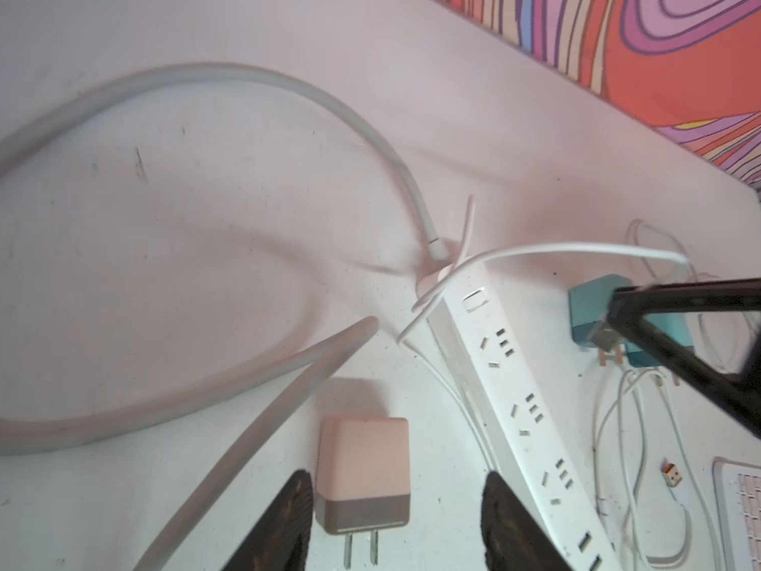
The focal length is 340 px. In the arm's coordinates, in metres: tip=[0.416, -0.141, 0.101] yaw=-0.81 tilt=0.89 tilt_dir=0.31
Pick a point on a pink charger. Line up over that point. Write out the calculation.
Pink charger: pixel (362, 468)
Where the gripper would land: (323, 461)
Gap right in the picture ≈ 0.016 m
Gap up in the picture ≈ -0.003 m
Picture right, in the arm's axes = (cos(yaw), sin(yaw)) = (cos(-0.81), sin(-0.81)) = (0.689, -0.724)
Picture up, in the arm's axes = (-sin(yaw), cos(yaw)) = (0.724, 0.689)
Move = gap right · picture right + gap up · picture up = 0.016 · (0.689, -0.724) + (-0.003) · (0.724, 0.689) = (0.009, -0.014) m
New position = tip + move = (0.416, -0.141) + (0.009, -0.014) = (0.425, -0.155) m
Length of the move = √(0.009² + (-0.014)²) = 0.017 m
Already lined up (within 0.02 m)? 0.017 < 0.02, so yes
